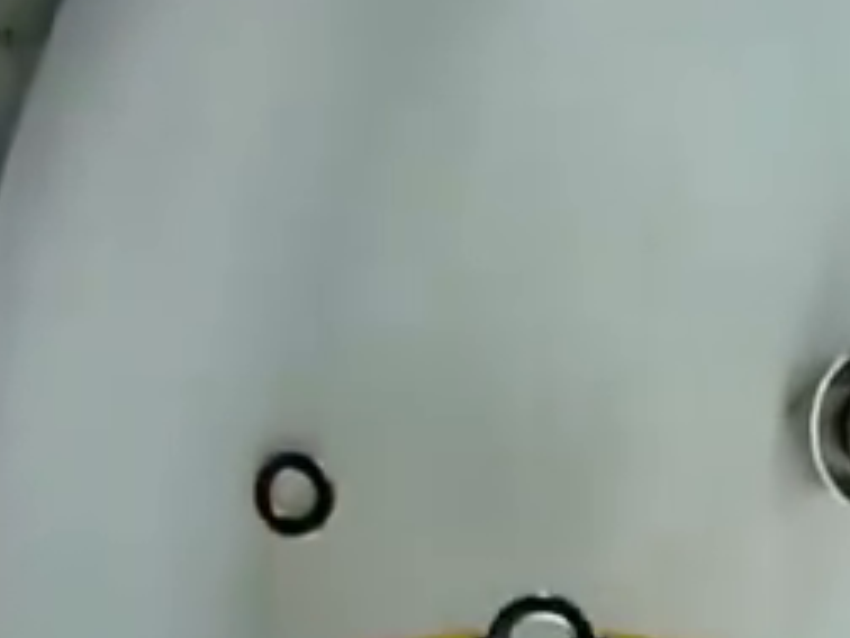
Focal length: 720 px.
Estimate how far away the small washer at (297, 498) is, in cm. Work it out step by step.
Real size ≈ 1.9 cm
Endpoints: (263, 464), (323, 524)
Apparent size = √((323 - 263)² + (524 - 464)²) = 85 px
Depth = focal length · real size / apparent size = 720 · 1.9 / 85 = 16.1 cm
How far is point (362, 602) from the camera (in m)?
0.15
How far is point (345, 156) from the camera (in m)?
0.17
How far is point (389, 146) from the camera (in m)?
0.17
